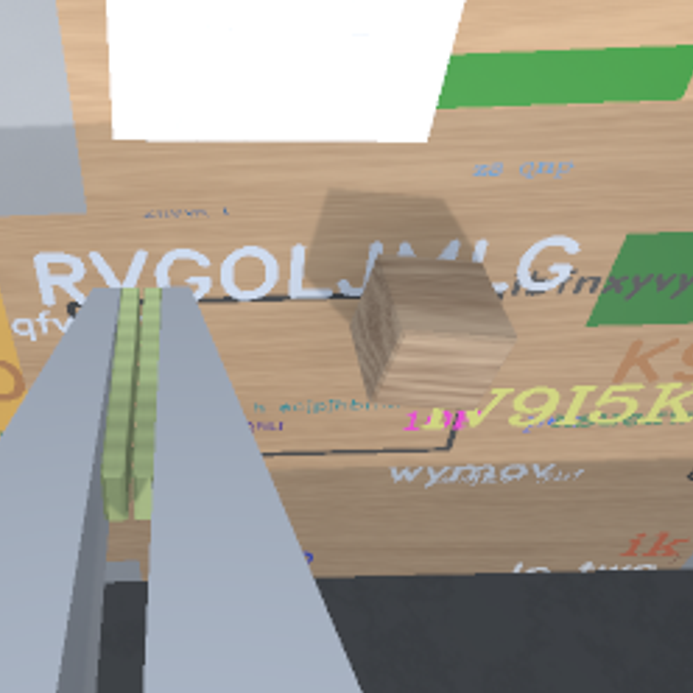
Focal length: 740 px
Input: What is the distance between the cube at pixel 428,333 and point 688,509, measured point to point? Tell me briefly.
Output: Approximately 24.5 centimetres.
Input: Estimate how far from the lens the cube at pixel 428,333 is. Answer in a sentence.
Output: It's about 24.2 centimetres away.
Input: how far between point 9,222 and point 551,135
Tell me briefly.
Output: Looks like 17.2 centimetres.
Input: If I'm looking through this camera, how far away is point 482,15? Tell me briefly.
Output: Roughly 20.2 centimetres.
